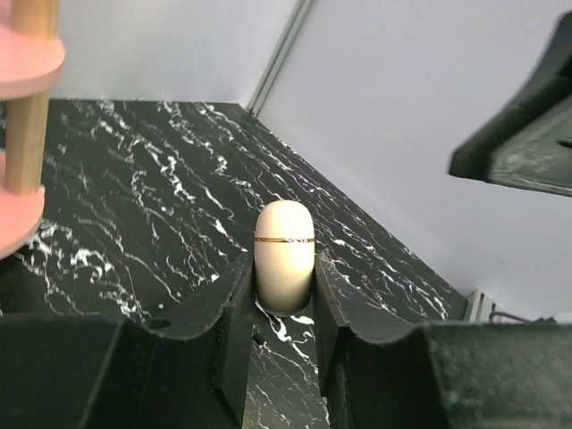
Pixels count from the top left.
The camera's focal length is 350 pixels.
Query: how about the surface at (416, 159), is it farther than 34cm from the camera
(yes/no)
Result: Yes
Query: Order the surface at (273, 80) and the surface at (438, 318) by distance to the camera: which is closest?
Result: The surface at (438, 318)
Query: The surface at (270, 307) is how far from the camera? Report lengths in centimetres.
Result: 12.4cm
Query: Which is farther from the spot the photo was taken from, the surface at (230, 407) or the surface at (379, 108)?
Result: The surface at (379, 108)
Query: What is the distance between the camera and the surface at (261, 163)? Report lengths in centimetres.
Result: 73.8cm
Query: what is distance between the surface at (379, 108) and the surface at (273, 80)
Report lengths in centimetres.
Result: 30.4cm
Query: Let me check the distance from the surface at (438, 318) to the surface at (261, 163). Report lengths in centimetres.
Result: 45.6cm
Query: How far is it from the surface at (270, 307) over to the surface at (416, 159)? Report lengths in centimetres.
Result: 73.4cm
